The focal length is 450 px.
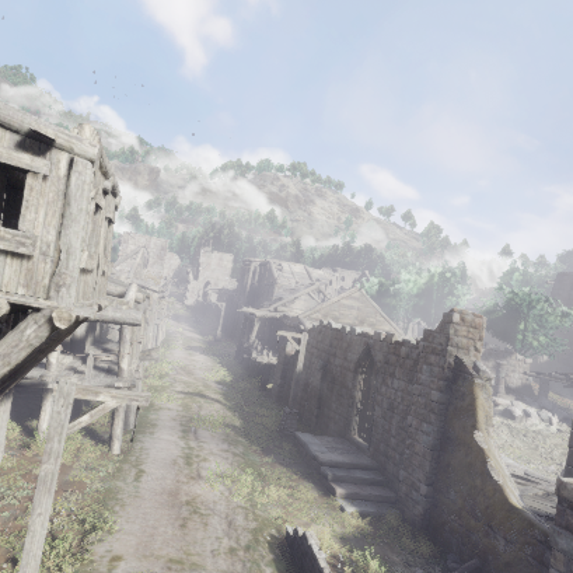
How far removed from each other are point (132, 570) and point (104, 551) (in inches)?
37.3

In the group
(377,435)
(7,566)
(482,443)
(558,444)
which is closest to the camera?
(7,566)

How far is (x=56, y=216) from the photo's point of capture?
22.3ft

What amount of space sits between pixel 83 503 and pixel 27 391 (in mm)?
6745

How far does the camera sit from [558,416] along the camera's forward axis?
1144 inches

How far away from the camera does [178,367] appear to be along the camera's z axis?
31.7 meters

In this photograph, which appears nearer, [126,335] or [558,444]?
[126,335]

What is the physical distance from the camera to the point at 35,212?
21.9 ft

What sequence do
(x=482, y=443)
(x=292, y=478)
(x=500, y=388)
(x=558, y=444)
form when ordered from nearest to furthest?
(x=482, y=443) → (x=292, y=478) → (x=558, y=444) → (x=500, y=388)

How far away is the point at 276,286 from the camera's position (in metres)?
50.6

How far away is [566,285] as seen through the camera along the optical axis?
41.0 metres

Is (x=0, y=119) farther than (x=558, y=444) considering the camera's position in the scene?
No

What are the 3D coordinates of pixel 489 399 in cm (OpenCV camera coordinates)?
(590, 331, 1417)

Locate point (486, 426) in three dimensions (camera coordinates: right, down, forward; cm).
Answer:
(570, 401, 1393)

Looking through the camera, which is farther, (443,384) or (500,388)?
(500,388)

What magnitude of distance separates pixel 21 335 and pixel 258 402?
2091 centimetres

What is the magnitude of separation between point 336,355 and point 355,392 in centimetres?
237

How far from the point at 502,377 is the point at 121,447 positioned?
24.3 meters

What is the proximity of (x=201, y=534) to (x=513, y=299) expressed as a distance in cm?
3105

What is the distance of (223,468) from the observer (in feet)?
49.3

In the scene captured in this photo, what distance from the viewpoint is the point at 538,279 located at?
234 ft

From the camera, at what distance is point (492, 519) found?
41.3 ft

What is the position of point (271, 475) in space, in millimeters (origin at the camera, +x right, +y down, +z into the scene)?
(-628, 6514, 15988)
